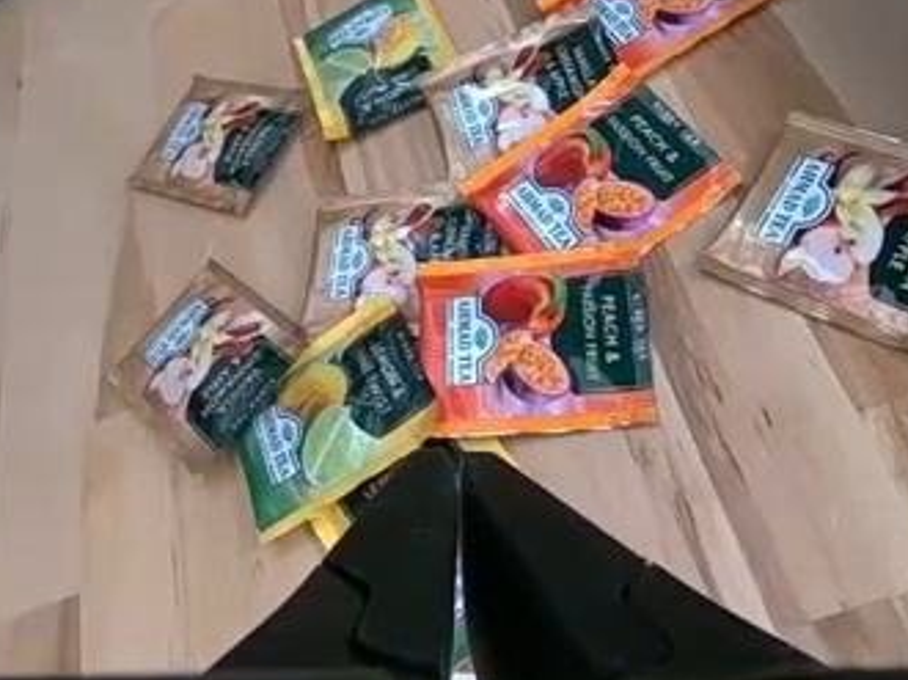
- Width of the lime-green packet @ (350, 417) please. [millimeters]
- About 73 millimeters, judging by the image.
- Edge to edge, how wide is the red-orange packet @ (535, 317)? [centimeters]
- Maybe 7.5 centimeters.
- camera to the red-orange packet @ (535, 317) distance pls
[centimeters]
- Estimated at 29.7 centimeters.
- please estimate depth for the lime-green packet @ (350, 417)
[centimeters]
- That's 30.6 centimeters.
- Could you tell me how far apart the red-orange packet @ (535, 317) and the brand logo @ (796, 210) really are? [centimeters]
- Estimated: 8.9 centimeters.
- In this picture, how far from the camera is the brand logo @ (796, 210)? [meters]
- Estimated at 0.282 meters.
